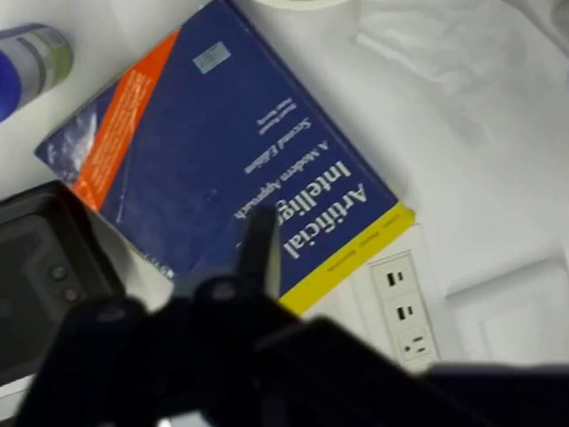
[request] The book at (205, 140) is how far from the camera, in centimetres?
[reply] 48.0 centimetres
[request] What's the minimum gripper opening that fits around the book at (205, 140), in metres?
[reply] 0.242 metres
